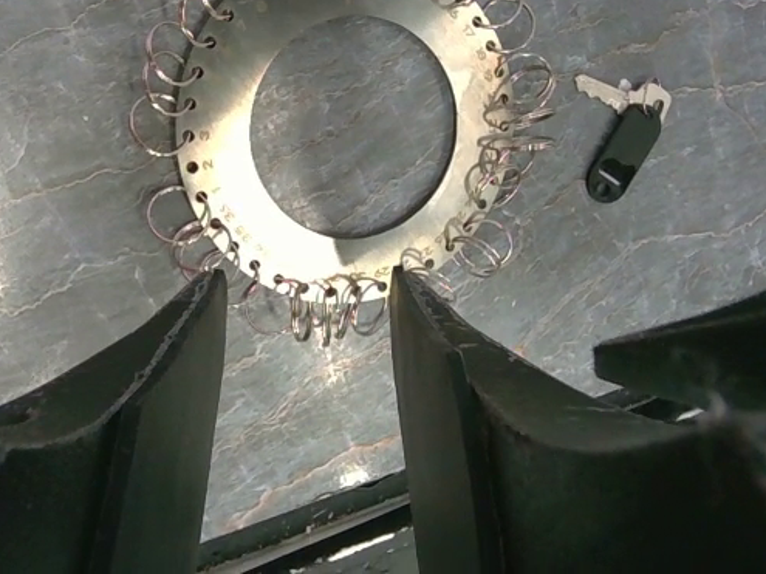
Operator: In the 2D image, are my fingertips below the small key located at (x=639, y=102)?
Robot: yes
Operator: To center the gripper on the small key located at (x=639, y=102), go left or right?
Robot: right
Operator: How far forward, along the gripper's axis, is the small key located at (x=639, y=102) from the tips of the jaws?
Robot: 14.7 cm
